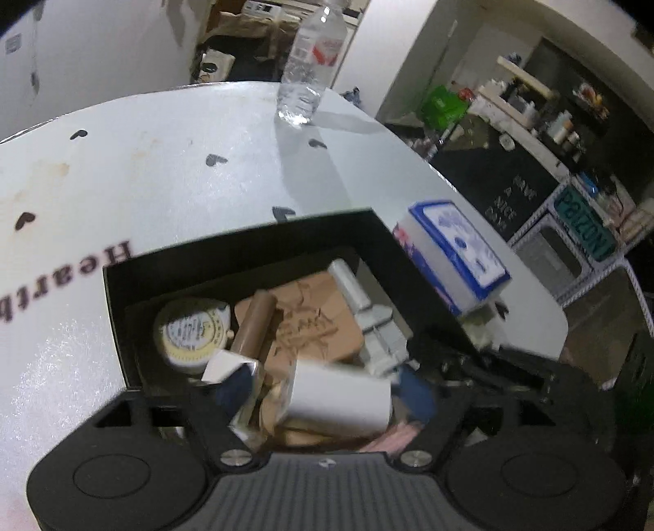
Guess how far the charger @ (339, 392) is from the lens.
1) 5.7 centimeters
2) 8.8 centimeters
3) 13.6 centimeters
3
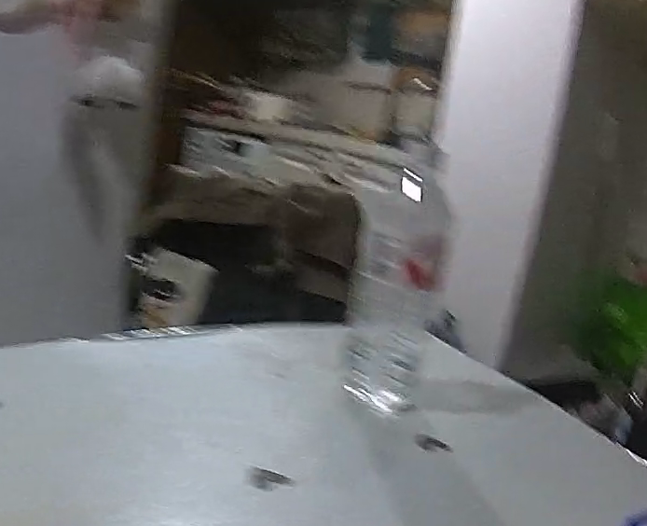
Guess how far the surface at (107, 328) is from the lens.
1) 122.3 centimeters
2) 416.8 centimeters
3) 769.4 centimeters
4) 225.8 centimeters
1
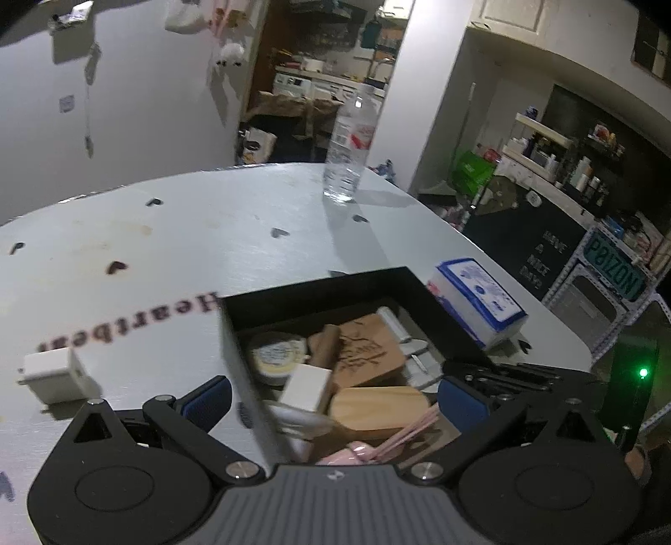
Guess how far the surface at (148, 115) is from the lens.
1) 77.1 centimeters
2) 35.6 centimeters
1
